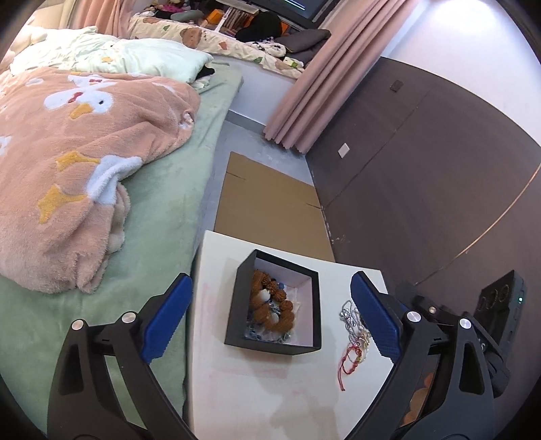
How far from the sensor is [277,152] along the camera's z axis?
5.450 ft

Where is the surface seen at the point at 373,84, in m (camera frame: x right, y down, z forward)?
(0.787, -1.021, 1.211)

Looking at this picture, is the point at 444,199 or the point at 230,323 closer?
the point at 230,323

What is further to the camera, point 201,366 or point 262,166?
point 262,166

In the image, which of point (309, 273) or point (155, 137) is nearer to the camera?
point (309, 273)

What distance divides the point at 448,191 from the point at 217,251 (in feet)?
2.94

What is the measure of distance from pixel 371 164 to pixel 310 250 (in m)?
0.62

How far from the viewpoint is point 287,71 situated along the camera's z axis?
131.3cm

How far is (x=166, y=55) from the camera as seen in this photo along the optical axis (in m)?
0.50

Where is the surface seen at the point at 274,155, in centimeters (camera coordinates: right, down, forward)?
(3.3, -49.4, 160.9)

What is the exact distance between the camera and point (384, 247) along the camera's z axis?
875 millimetres

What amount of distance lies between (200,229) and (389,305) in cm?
31.2

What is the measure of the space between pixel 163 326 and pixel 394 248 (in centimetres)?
96.7

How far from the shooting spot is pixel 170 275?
24.3cm

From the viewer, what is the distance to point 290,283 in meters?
0.30

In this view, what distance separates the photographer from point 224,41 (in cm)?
110.2

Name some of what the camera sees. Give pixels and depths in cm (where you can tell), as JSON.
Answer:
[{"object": "black box", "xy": [237, 305], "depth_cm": 22.4}, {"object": "brown bead bracelet", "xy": [271, 305]}]

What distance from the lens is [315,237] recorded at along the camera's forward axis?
3.928ft
